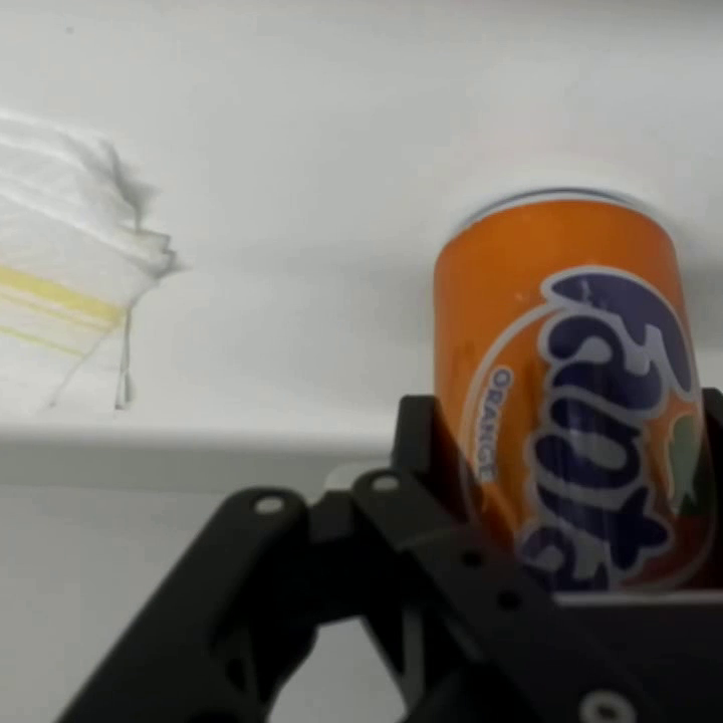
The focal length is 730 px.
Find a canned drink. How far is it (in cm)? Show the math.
Location: (566, 378)
Endpoints: (438, 413), (697, 379)
Apparent span = √((697 − 438)² + (413 − 379)²) = 261 px
Physical span ≈ 5.1 cm
Depth = focal length × physical span ÷ apparent span = 730 × 5.1 ÷ 261 = 14.3 cm
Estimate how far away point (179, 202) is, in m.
0.168
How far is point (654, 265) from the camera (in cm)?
15.1
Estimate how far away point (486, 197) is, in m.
0.160
